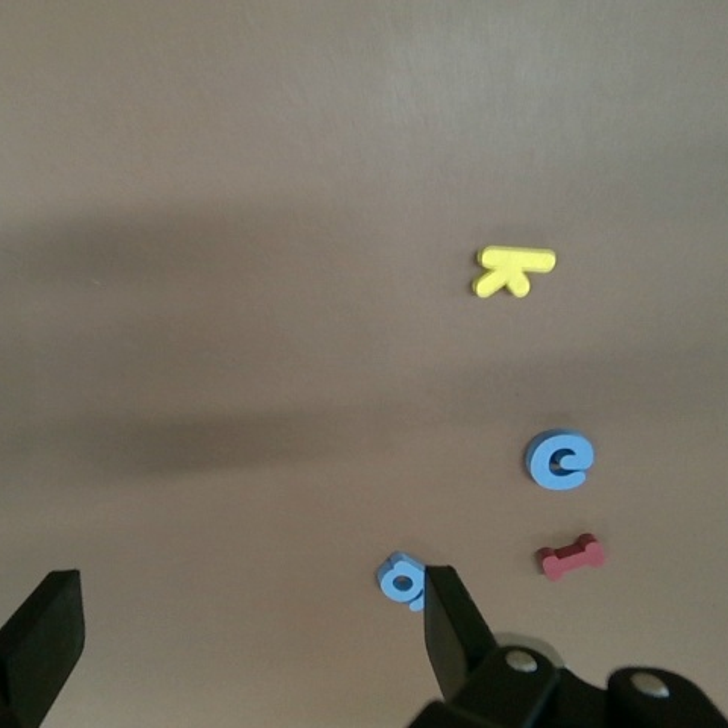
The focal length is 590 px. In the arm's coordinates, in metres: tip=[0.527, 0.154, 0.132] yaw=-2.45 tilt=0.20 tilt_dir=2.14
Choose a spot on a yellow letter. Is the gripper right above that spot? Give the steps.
Yellow letter: pixel (511, 272)
Going straight down, the gripper lands at: (272, 404)
Error right in the image: about 0.110 m
Error up in the image: about 0.065 m
Image right, in the arm's axes = (cos(yaw), sin(yaw)) = (cos(-2.45), sin(-2.45)) = (-0.770, -0.638)
Image up, in the arm's axes = (-sin(yaw), cos(yaw)) = (0.638, -0.770)
Move = error right * image right + error up * image up = 0.110 * (-0.770, -0.638) + 0.065 * (0.638, -0.770) = (-0.043, -0.120) m
New position = tip + move = (0.527, 0.154) + (-0.043, -0.120) = (0.484, 0.034) m
Length of the move = sqrt((-0.043)^2 + (-0.120)^2) = 0.127 m
Lined up (within 0.02 m)? 0.127 >= 0.02, so no
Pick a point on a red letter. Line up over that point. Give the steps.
Red letter: pixel (572, 557)
Going straight down, the gripper lands at: (272, 404)
Error right in the image: about 0.160 m
Error up in the image: about -0.088 m
Image right, in the arm's axes = (cos(yaw), sin(yaw)) = (cos(-2.45), sin(-2.45)) = (-0.770, -0.638)
Image up, in the arm's axes = (-sin(yaw), cos(yaw)) = (0.638, -0.770)
Move = error right * image right + error up * image up = 0.160 * (-0.770, -0.638) + (-0.088) * (0.638, -0.770) = (-0.179, -0.034) m
New position = tip + move = (0.527, 0.154) + (-0.179, -0.034) = (0.348, 0.120) m
Length of the move = sqrt((-0.179)^2 + (-0.034)^2) = 0.182 m
Lined up before the move (within 0.02 m)? 0.182 >= 0.02, so no
